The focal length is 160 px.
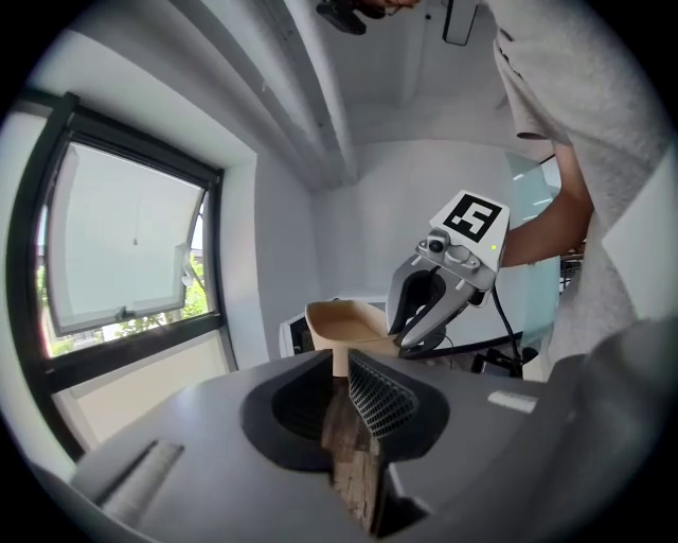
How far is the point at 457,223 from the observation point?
15.6 centimetres

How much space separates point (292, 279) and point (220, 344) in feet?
2.07

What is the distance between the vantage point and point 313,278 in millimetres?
1569

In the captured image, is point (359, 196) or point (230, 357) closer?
point (230, 357)

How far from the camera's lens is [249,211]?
0.73 m

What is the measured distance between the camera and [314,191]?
1.74 m

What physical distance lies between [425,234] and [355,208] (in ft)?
2.59

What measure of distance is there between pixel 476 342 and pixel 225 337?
235.1 cm

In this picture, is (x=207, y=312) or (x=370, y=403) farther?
(x=207, y=312)

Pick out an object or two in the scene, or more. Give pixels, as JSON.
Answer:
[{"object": "container", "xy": [345, 323]}]

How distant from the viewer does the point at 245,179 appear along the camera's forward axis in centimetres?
73.6

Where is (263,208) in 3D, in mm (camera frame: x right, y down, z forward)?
(-423, -345, 805)

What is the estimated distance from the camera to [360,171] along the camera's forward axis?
1.63 meters

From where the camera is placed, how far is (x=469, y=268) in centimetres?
15.3

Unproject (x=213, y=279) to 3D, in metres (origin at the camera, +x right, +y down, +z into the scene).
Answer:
(-0.685, 0.047, 0.738)

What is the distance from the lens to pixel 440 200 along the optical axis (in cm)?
147.7

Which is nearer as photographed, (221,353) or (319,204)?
(221,353)

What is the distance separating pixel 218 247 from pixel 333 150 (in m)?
1.63
